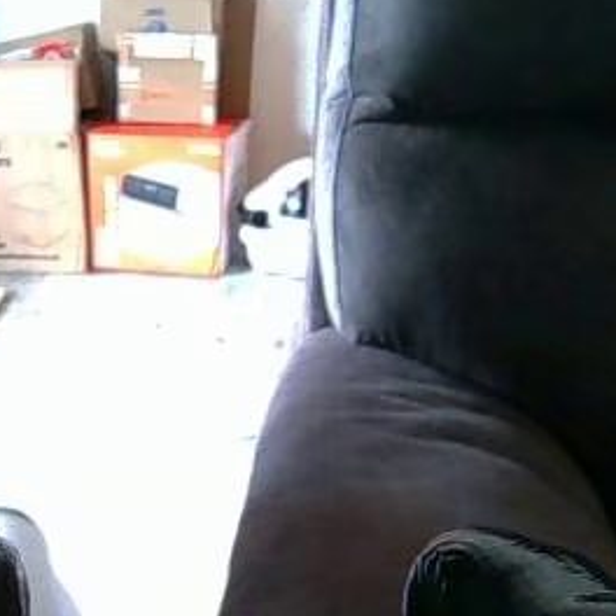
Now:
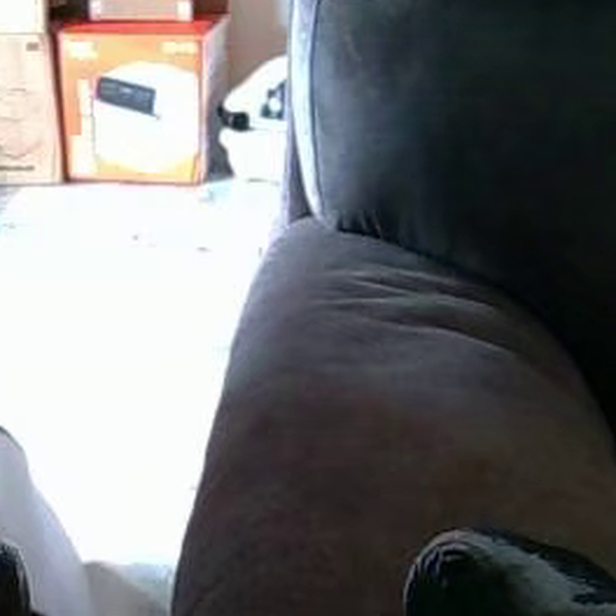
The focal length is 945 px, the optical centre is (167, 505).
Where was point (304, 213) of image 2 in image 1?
[325, 323]
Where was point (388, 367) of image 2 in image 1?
[407, 482]
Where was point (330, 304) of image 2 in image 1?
[351, 417]
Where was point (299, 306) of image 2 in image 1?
[322, 418]
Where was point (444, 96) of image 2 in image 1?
[460, 225]
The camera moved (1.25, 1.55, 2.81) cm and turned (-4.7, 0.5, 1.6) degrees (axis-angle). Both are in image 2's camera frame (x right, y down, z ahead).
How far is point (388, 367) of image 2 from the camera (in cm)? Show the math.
In image 1: (407, 482)
Lens distortion: small
Corrected for the turn = (407, 482) rotated by (4.7, -0.5, -1.6) degrees = (398, 398)
Shift in y = 398 − 367 = 31 px
Pixels from centre = 398 − 505 = -107 px
Depth = (focal length × move down − pixels from centre × move ahead) ÷ shift = (945 × 1.55 − (-107) × 2.81) ÷ 31 = (1464.75 − (-300.67)) ÷ 31 = 1765.42 ÷ 31 = 56.9 cm
